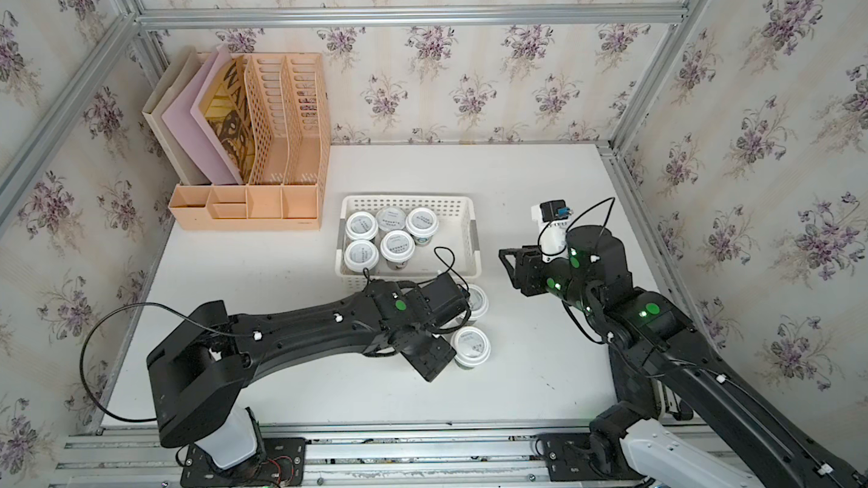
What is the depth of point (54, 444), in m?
0.746
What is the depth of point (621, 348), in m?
0.531
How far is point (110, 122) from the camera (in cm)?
90.9
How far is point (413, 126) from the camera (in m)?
1.242
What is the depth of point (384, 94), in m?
1.164
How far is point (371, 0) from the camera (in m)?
0.975
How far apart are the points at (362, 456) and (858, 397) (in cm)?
76.0
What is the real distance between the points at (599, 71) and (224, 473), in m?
1.137
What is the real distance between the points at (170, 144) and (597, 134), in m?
1.107
